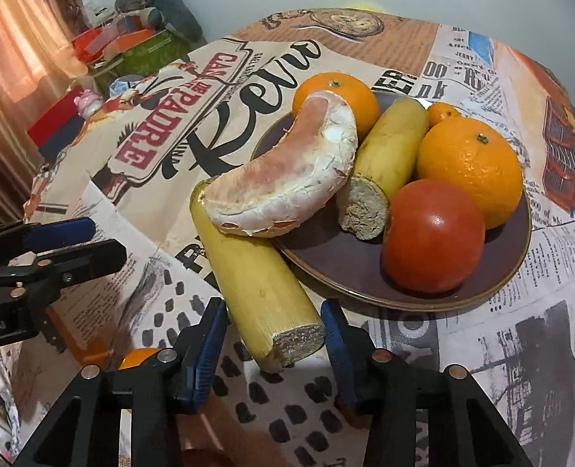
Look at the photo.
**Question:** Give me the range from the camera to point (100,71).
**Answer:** ~97.4 cm

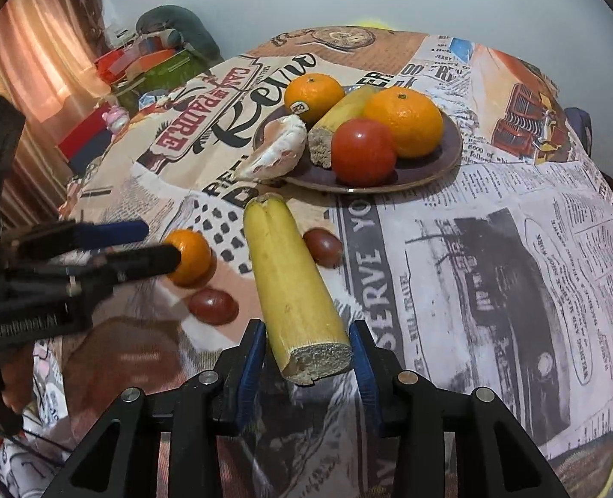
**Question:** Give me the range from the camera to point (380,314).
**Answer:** ~13.8 cm

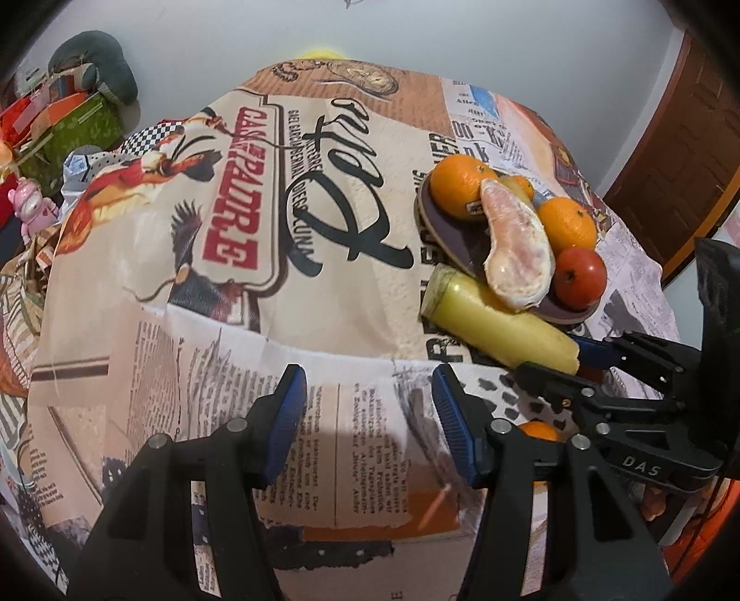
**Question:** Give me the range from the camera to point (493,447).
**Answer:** ~6.9 cm

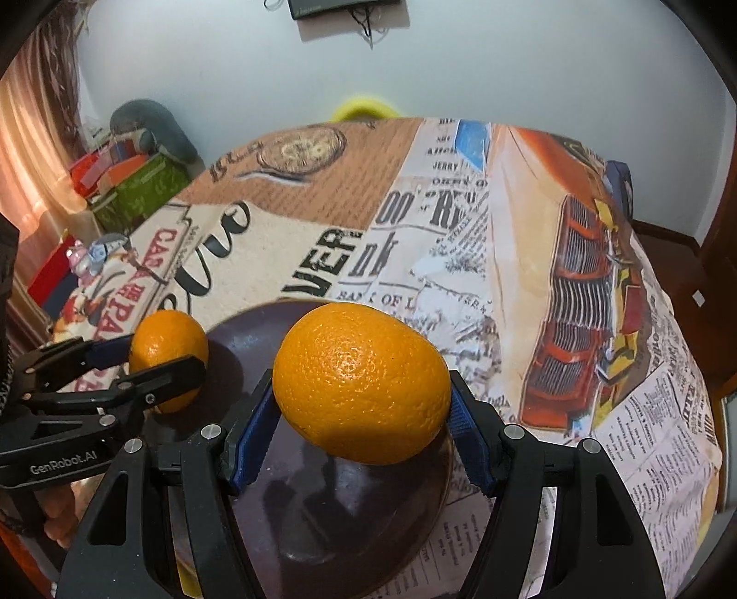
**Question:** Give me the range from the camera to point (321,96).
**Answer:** ~91.3 cm

